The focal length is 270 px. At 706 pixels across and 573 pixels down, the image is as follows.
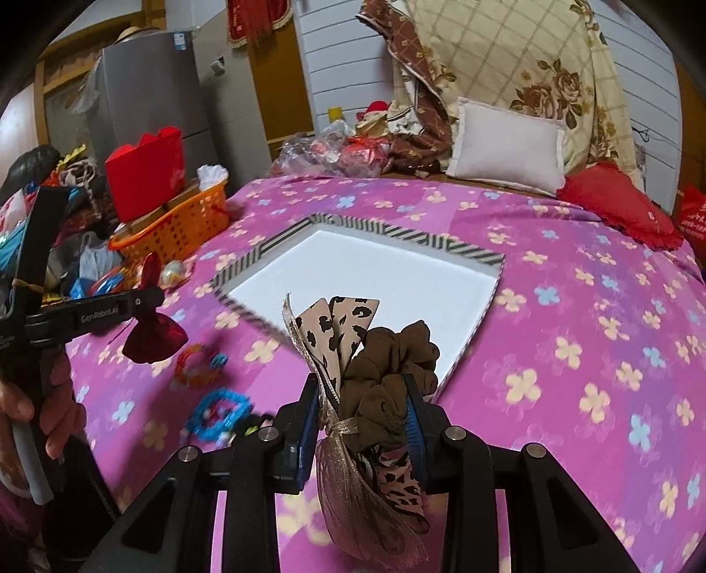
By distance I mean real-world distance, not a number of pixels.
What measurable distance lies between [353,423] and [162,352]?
17.5 cm

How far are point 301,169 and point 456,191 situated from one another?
1.805ft

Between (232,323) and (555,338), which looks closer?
(555,338)

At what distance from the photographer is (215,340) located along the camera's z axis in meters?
0.31

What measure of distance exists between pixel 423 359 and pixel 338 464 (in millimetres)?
65

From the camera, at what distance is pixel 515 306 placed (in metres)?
0.28

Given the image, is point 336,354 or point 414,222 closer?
point 336,354

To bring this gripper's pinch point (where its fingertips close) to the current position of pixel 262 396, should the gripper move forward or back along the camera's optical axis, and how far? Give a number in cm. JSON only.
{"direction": "forward", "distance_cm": 11.1}

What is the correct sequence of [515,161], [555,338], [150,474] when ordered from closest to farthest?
[150,474], [555,338], [515,161]

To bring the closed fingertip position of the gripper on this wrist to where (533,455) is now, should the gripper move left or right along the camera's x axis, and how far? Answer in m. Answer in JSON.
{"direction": "right", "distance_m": 0.051}

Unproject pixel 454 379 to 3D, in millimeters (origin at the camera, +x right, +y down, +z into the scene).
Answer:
(88, 59, 227)

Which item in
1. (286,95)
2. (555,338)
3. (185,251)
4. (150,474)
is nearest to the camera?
(150,474)

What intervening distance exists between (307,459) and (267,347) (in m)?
0.23

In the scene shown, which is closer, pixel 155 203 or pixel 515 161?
pixel 155 203

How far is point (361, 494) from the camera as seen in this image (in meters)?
0.09

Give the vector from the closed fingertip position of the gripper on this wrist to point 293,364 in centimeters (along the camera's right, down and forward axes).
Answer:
(-6.3, 1.5, 13.6)

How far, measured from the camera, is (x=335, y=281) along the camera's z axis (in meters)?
0.35

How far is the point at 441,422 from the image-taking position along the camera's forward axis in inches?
3.24

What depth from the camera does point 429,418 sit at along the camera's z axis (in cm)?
8.4

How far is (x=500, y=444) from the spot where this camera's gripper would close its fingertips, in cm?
13.8

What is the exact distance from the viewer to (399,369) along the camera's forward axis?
0.13m

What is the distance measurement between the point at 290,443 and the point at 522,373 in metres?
0.23

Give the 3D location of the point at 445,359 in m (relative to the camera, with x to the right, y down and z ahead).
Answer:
(0.084, 0.044, 0.243)

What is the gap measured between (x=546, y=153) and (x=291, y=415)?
1013 millimetres

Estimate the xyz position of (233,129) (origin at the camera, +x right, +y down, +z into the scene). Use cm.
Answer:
(-74.8, -113.0, 127.0)

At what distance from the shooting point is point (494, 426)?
18.6 centimetres

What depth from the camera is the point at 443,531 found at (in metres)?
0.13
